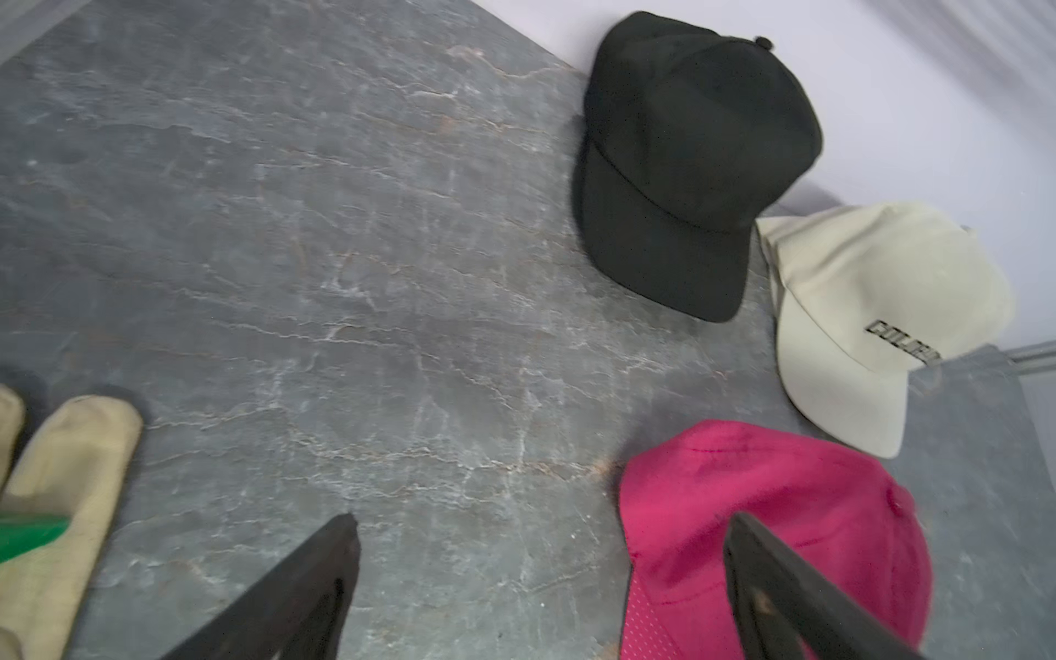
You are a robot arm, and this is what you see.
Operator: Looking at the picture, what's the actual width of the black cap (centimetres)? Digits only.
Robot: 16.9
Operator: What's the camera's distance to the black cap (centimetres)? Digits only.
Robot: 28.1
